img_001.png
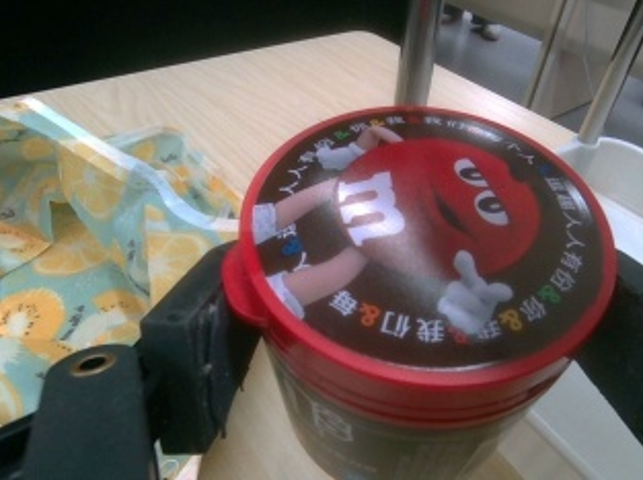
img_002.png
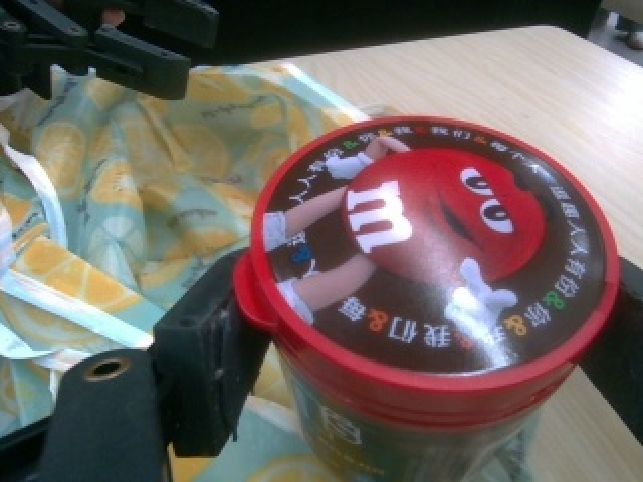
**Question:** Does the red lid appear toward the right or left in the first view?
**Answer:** Right.

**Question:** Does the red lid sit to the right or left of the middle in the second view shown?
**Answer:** Right.

